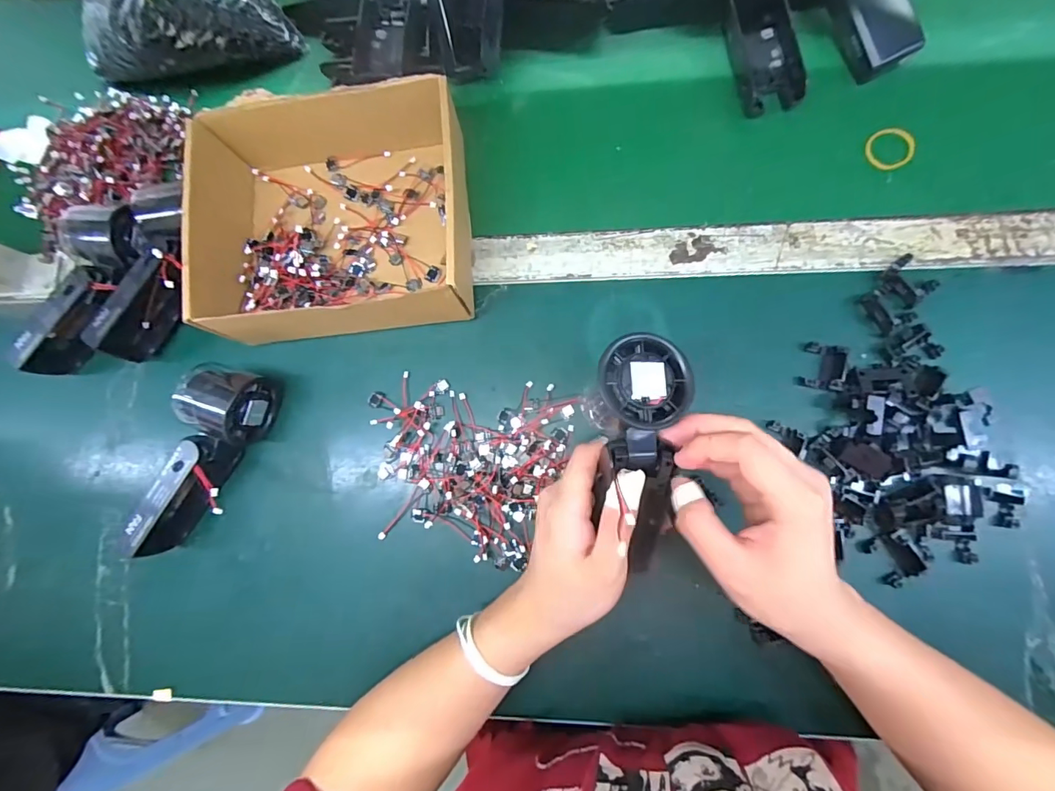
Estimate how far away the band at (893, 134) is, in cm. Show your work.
Edge pixels: (863, 149), (915, 149)
Real size: about 4.3 cm
Size in the image = 915 - 863 = 52 px
Focal length: about 470 px
Distance from the camera = focal length * real size / size in the image = 470 * 4.3 / 52 = 38.9 cm
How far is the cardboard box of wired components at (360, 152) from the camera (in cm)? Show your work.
Edge pixels: (182, 209), (469, 209)
Real size: about 24.0 cm
Size in the image = 469 - 182 = 287 px
Distance from the camera = focal length * real size / size in the image = 470 * 24.0 / 287 = 39.3 cm
